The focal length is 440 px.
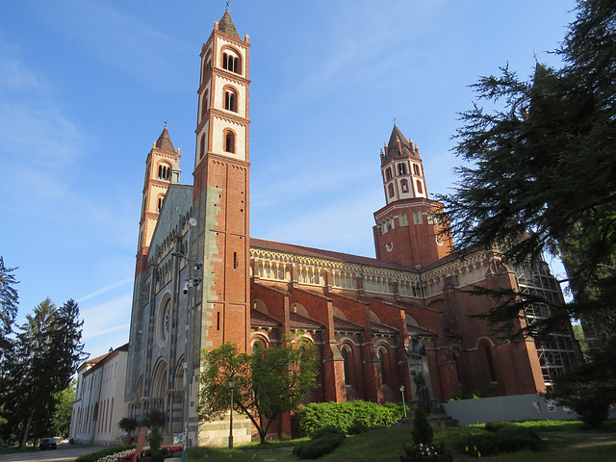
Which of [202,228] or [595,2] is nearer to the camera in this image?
[595,2]

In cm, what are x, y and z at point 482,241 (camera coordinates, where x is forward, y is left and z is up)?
(1210, -477, -28)

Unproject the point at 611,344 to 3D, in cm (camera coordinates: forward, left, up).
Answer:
(1388, -951, -354)

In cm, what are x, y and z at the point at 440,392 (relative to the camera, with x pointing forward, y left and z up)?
(3291, -983, -1197)

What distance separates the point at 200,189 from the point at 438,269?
79.2 feet

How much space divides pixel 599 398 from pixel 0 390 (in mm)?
46049

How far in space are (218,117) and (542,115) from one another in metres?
26.5

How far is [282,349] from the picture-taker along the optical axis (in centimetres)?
2419

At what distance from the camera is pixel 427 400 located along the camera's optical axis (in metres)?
18.8

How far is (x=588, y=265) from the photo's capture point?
12.1 metres

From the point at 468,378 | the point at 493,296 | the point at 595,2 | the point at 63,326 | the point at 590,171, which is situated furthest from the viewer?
the point at 63,326

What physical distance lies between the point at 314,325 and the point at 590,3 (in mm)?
23757

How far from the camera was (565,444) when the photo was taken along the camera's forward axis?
46.6ft

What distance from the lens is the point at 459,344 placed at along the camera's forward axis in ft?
122

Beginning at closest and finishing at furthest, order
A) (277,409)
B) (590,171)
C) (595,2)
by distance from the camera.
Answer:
(590,171) → (595,2) → (277,409)

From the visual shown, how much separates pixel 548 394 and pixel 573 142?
38.2 feet

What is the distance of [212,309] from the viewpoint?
26344 mm

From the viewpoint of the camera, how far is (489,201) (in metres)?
11.2

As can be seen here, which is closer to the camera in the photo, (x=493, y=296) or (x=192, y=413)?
(x=493, y=296)

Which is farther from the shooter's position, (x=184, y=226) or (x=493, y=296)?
(x=184, y=226)

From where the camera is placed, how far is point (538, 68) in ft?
43.5

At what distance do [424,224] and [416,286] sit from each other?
816cm

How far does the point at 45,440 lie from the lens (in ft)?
144
